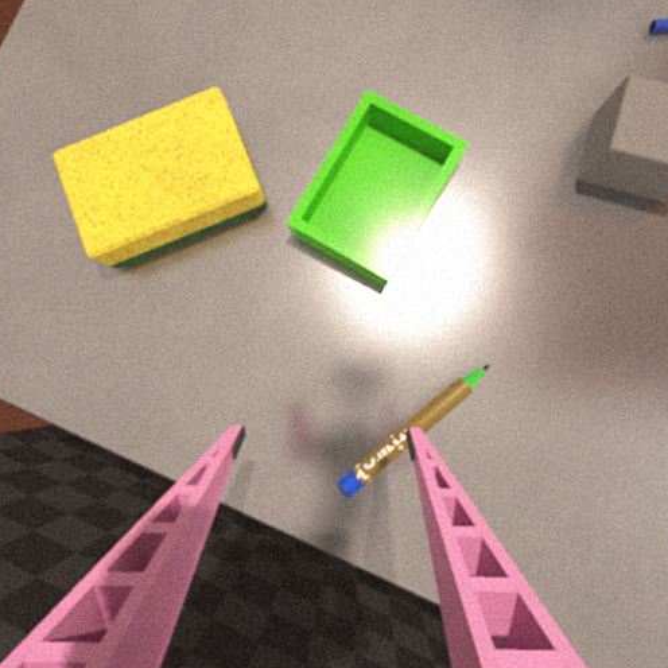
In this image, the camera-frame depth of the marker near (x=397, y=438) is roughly 0.22 metres.
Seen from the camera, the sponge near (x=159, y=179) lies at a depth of 0.23 metres.
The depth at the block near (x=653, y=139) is 0.21 metres.
